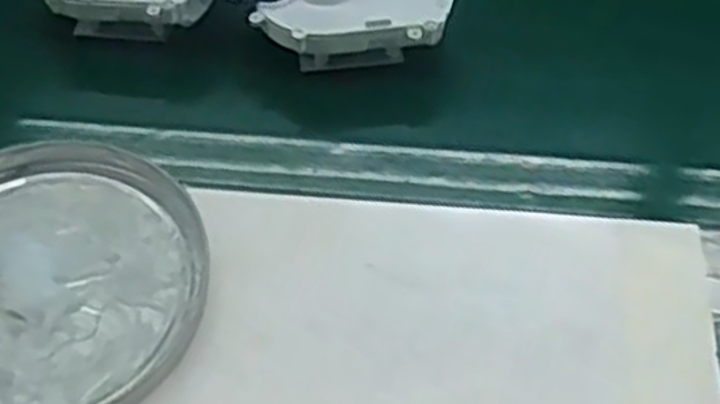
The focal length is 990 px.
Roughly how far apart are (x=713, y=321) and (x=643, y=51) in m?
0.69

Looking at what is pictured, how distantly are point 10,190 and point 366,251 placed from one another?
150 mm

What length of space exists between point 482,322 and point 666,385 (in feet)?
0.21

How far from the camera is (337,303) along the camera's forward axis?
1.180 ft

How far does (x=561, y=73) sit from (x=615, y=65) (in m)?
0.05

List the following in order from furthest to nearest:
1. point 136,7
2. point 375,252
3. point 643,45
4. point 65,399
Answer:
point 643,45
point 136,7
point 375,252
point 65,399

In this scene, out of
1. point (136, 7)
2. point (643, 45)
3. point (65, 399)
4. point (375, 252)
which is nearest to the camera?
point (65, 399)

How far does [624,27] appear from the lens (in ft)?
3.25

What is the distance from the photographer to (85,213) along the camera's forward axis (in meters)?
0.39

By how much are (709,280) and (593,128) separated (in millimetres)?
666

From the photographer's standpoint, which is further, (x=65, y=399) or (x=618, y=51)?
(x=618, y=51)

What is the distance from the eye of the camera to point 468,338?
35.3cm

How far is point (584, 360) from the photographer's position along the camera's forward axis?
1.139ft

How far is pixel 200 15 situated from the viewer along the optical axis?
456mm

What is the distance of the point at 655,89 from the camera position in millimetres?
1006

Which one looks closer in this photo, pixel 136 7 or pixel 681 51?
pixel 136 7

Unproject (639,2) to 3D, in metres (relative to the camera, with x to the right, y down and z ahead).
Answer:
(0.271, -0.195, 0.982)

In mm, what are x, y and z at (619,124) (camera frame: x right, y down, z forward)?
(261, -78, 1020)

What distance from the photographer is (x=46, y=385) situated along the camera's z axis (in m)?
0.34

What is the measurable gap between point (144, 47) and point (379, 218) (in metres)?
0.16

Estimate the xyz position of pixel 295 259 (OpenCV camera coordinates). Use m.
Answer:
(-0.024, 0.021, 0.371)

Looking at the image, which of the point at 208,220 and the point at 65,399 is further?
the point at 208,220

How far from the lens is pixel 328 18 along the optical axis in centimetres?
43.2
